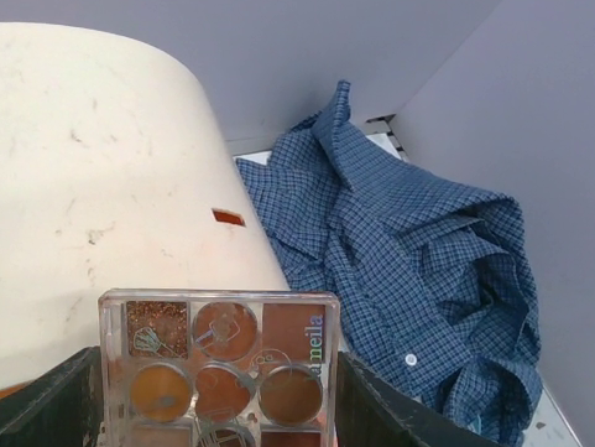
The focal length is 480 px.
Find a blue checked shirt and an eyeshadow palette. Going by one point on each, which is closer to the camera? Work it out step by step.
Blue checked shirt: pixel (417, 250), depth ≈ 55.8 cm
Eyeshadow palette: pixel (219, 377), depth ≈ 13.6 cm
Compare the depths: 13.6 < 55.8
Answer: eyeshadow palette
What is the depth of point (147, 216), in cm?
19.6
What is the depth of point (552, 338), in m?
0.651
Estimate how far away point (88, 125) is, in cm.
20.3
